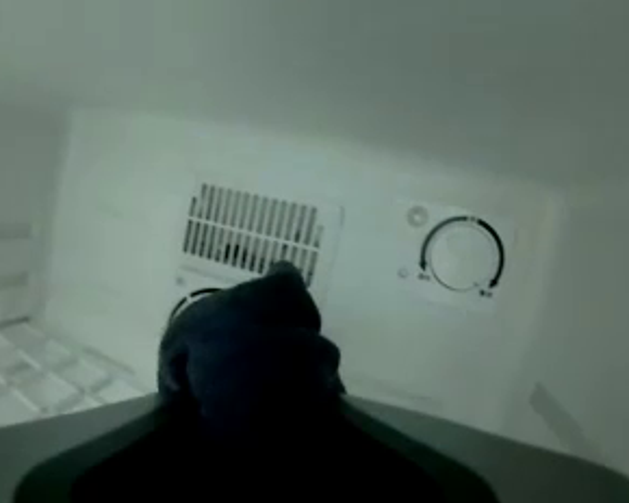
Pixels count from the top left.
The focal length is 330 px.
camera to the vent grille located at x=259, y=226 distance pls 7.6 in
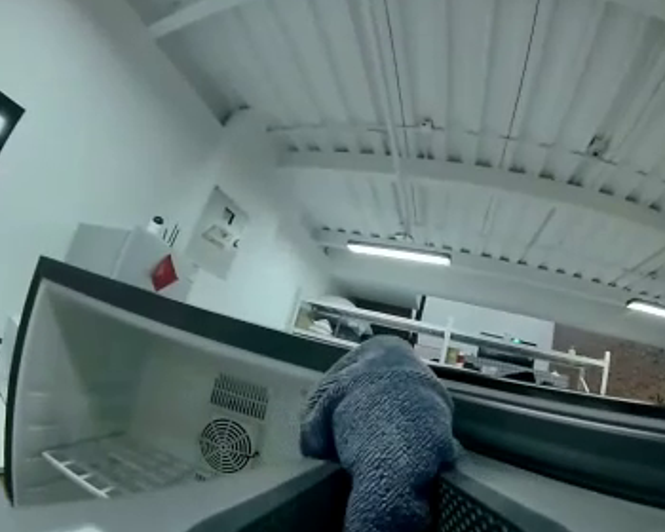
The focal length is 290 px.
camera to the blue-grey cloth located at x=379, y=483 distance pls 2.8 in
